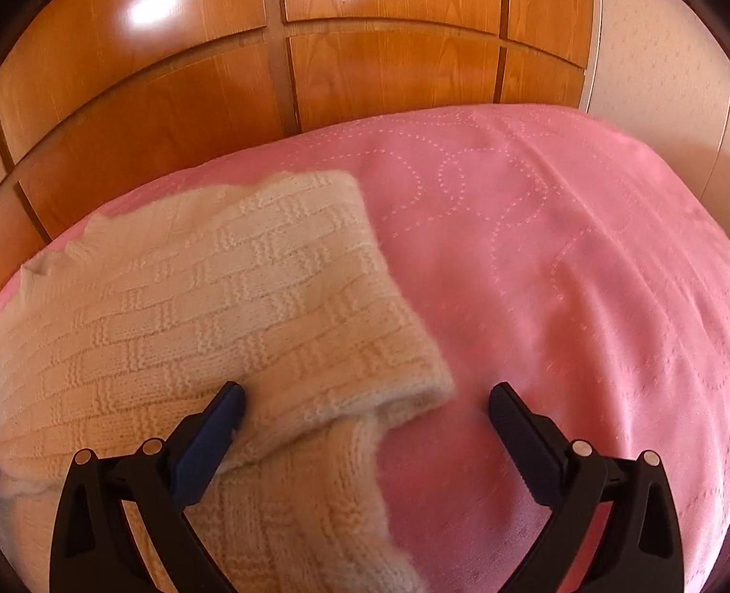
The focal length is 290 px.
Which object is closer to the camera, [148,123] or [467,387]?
[467,387]

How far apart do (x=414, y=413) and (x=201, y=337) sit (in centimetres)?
9.4

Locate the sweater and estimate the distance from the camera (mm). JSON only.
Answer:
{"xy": [200, 296], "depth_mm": 126}

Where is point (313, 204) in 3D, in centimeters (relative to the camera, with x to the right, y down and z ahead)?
(-2.8, -5.0, 15.4)

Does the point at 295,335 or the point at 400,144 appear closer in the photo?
the point at 295,335

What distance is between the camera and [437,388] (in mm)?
100

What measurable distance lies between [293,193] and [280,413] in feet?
0.389

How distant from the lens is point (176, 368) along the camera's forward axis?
0.106 m

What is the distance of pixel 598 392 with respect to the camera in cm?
9.8

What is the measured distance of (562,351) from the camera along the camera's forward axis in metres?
0.114

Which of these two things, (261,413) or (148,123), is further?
(148,123)

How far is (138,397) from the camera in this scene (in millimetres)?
96

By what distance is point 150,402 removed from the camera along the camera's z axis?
96 millimetres

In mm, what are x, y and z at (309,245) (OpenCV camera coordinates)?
(-27, -25, 139)

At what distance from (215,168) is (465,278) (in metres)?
0.258

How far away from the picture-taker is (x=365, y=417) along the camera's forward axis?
95 millimetres

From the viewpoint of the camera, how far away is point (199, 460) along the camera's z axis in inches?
2.68

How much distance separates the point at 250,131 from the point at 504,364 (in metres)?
0.354
